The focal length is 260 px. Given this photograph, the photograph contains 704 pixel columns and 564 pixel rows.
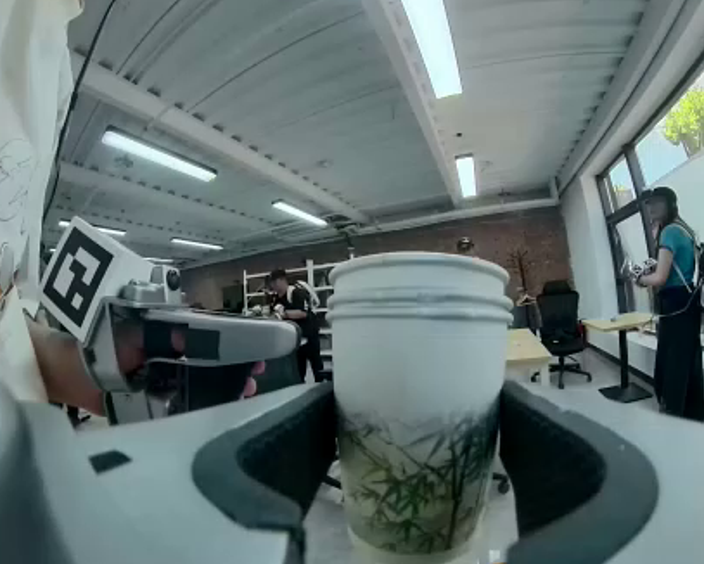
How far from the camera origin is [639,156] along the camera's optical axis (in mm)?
1514

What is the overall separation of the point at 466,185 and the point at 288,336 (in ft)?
11.155

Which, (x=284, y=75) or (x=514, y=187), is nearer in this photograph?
(x=284, y=75)

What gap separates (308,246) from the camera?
18.576 feet

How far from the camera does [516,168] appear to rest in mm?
3080

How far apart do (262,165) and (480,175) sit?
3.001m

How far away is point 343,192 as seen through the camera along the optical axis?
405.2 cm

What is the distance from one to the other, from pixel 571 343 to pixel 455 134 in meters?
2.671

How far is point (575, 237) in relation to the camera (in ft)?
10.363

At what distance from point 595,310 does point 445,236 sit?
2853 millimetres

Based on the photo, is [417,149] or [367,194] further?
[367,194]

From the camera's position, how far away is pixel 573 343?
215.7cm

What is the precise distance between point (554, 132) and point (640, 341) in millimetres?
2587

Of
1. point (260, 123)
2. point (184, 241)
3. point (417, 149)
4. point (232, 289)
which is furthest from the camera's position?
point (232, 289)

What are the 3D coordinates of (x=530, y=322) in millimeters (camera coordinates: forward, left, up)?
(3611, -2859, -724)

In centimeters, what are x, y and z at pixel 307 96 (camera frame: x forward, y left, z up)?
(196.5, 45.2, 155.8)

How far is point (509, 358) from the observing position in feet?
4.264

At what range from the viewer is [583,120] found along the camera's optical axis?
5.908ft

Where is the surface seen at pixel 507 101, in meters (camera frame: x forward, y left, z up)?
(1.804, -1.367, 1.696)

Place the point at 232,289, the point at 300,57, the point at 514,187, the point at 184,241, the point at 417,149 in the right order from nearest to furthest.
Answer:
the point at 300,57, the point at 417,149, the point at 514,187, the point at 184,241, the point at 232,289

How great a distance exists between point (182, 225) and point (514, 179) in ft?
20.757

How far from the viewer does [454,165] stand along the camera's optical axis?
3.039 metres

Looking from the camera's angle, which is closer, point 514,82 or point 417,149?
point 514,82
